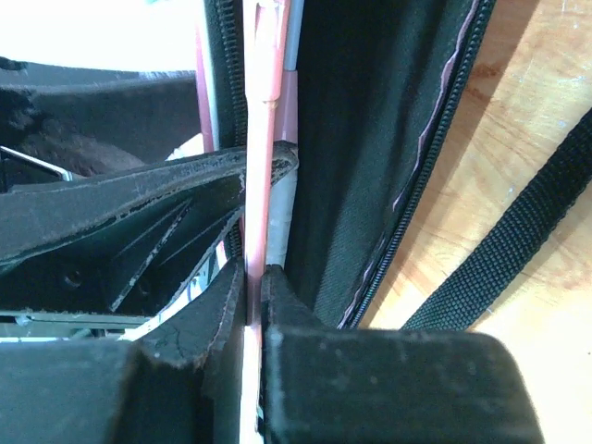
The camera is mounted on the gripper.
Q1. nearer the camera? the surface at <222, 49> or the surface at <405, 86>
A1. The surface at <222, 49>.

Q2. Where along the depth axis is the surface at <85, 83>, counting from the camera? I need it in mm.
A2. 122 millimeters.

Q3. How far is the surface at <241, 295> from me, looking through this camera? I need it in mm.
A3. 109 millimeters.

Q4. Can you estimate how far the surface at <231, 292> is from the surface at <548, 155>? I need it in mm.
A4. 96 millimeters.

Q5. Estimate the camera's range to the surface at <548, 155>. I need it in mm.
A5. 115 millimeters.

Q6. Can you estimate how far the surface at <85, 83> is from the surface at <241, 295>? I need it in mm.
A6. 84 millimeters.

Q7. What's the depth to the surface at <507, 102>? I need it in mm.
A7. 124 millimeters.

